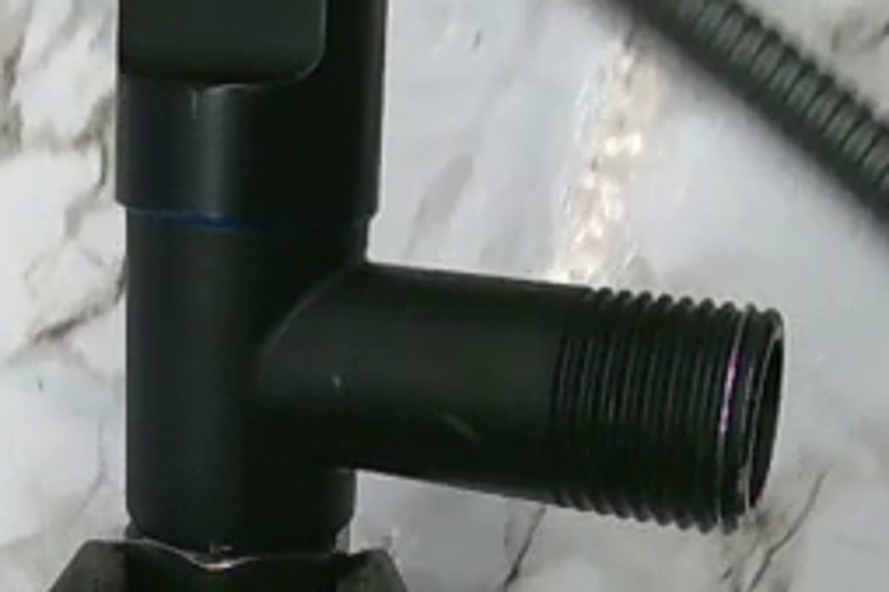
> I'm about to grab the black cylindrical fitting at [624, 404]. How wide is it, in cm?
About 1.9cm.
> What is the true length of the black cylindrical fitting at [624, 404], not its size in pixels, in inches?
About 1.8in.
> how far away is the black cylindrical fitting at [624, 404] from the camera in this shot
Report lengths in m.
About 0.115m.
